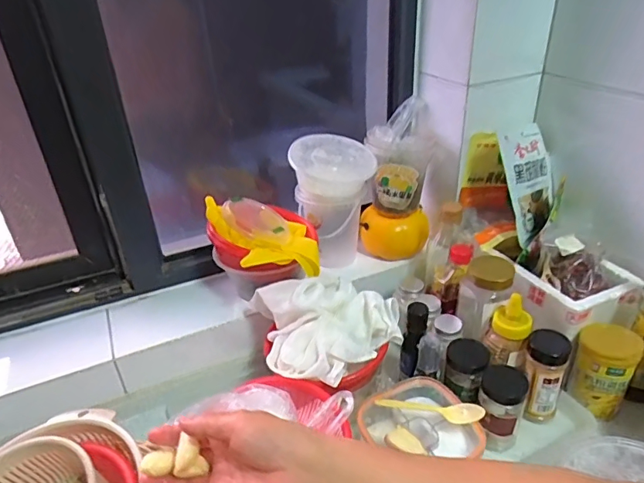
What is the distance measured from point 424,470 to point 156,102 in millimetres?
1498

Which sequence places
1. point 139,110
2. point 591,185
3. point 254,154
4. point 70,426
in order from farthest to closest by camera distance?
point 139,110
point 254,154
point 591,185
point 70,426

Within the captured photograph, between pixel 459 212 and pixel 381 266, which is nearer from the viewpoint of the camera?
pixel 459 212

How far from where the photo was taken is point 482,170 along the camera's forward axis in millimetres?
822

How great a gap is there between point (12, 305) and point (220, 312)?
0.328 m

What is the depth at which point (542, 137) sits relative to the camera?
0.805 metres

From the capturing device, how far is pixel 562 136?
785 mm

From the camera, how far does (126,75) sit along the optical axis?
1.506 m

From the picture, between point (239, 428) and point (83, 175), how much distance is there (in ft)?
1.810

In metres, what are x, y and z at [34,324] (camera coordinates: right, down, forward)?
(-0.452, 0.130, 0.754)

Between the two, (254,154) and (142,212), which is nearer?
(142,212)

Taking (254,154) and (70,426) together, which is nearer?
(70,426)

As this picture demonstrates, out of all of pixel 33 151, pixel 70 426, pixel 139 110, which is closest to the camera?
pixel 70 426

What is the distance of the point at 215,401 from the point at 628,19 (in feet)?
2.772

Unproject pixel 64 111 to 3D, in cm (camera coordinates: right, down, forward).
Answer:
(-36.8, -18.6, 68.8)

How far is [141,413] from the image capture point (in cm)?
73.6

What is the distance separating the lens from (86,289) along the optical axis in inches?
32.60

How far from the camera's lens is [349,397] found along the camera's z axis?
583 millimetres

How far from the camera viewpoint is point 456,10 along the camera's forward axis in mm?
723

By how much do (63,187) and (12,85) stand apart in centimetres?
15.8

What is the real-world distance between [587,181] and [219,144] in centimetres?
122.7

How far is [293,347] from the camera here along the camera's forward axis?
649 mm

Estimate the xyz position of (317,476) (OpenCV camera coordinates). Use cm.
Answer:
(-0.3, 16.3, 33.2)
